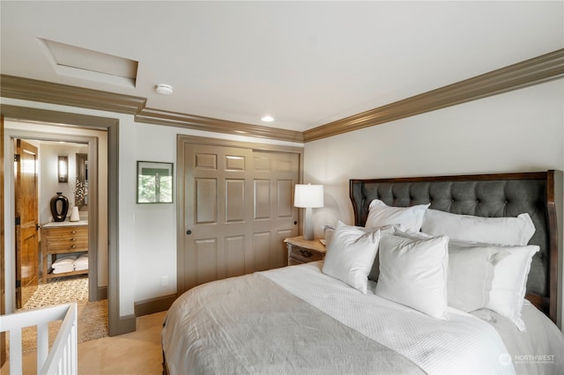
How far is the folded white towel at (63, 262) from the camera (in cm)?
393.7
